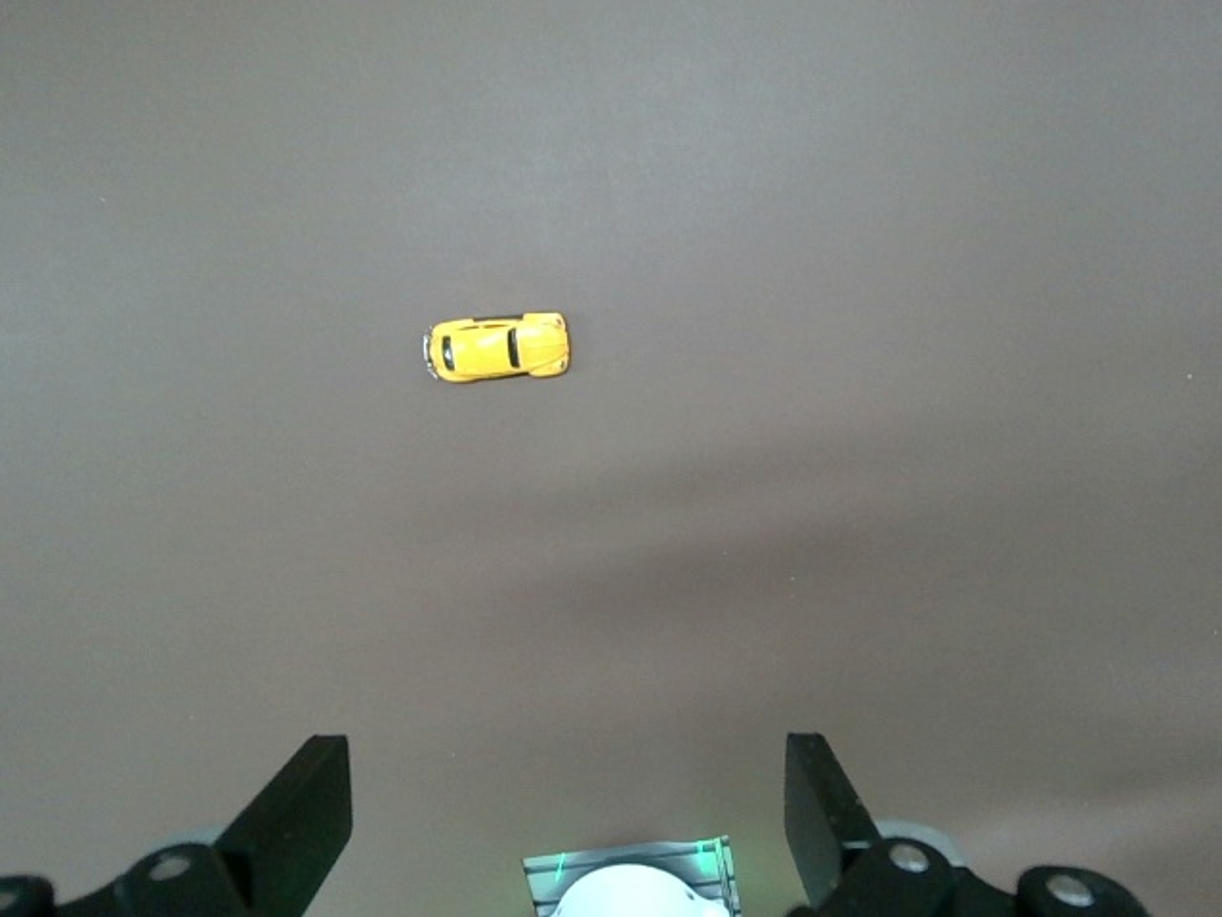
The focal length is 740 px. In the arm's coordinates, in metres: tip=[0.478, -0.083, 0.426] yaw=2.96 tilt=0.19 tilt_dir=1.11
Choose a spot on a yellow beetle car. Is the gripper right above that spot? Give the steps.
Yellow beetle car: at (493, 344)
Where the gripper would land: (632, 396)
Offset right in the picture ≈ -0.100 m
Offset up in the picture ≈ 0.046 m
Picture right, in the arm's axes = (cos(yaw), sin(yaw)) = (cos(2.96), sin(2.96)) = (-0.984, 0.181)
Picture up, in the arm's axes = (-sin(yaw), cos(yaw)) = (-0.181, -0.984)
Move = offset right × picture right + offset up × picture up = -0.100 × (-0.984, 0.181) + 0.046 × (-0.181, -0.984) = (0.090, -0.063) m
Goal = tip + move = (0.478, -0.083) + (0.090, -0.063) = (0.568, -0.146) m
Length of the move = √(0.090² + (-0.063)²) = 0.110 m
Lined up (within 0.02 m)? 0.110 ≥ 0.02, so no
